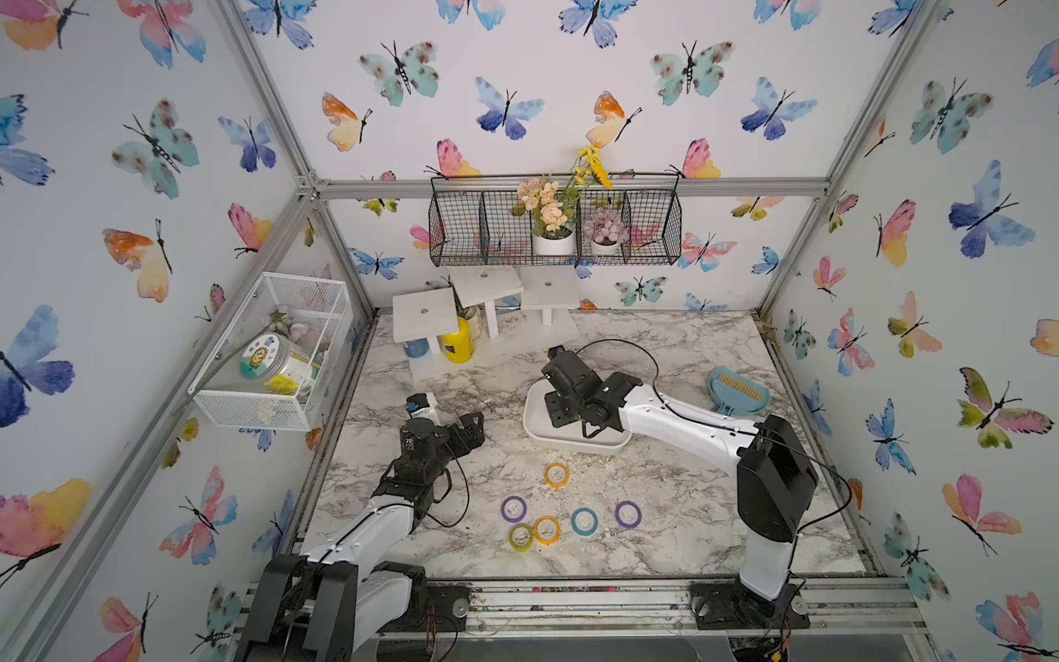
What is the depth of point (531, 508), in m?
0.872
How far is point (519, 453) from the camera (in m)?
0.956
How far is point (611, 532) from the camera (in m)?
0.843
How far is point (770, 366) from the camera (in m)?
1.117
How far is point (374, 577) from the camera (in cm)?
62.5
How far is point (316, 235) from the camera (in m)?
1.014
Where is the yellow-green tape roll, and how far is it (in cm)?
(520, 548), 81.7 cm
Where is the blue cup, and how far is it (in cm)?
(419, 348), 107.8 cm
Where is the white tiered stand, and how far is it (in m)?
(432, 315), 1.015 m
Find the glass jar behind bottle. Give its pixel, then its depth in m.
(476, 314), 1.111 m
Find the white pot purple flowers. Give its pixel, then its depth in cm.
(604, 230), 88.7 cm
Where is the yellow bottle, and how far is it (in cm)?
(458, 348), 104.4 cm
